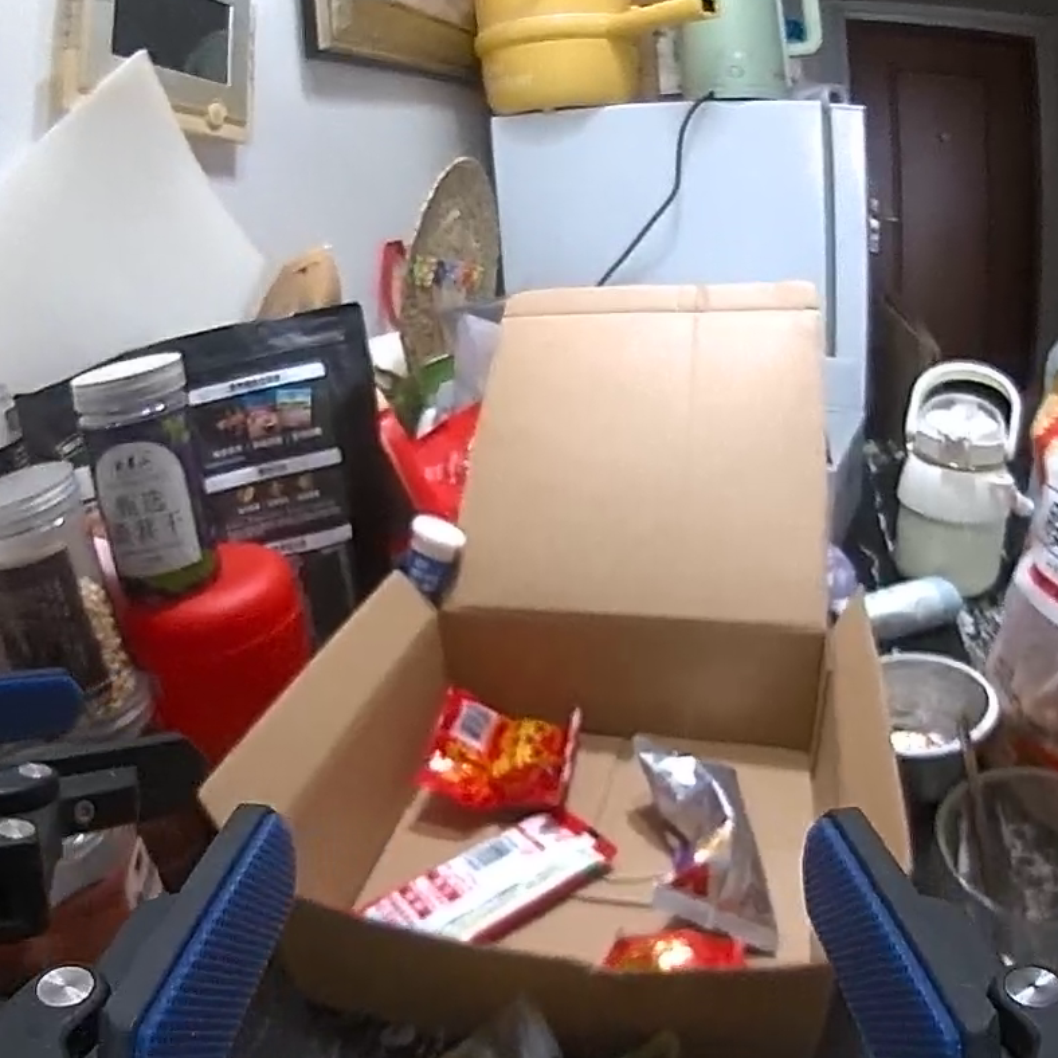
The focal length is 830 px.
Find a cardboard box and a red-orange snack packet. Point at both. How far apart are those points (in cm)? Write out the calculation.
Cardboard box: pixel (645, 506), depth: about 50.0 cm
Red-orange snack packet: pixel (488, 761), depth: about 47.2 cm
Offset across the image: about 17.7 cm
Depth offset = 50.0 - 47.2 = 2.8 cm
Straight-line distance = sqrt(offset across the image^2 + depth offset^2) = sqrt(17.7^2 + 2.8^2) = 17.9 cm
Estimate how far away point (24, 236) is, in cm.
43.8
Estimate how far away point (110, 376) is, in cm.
34.1
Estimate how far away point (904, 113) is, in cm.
303.9
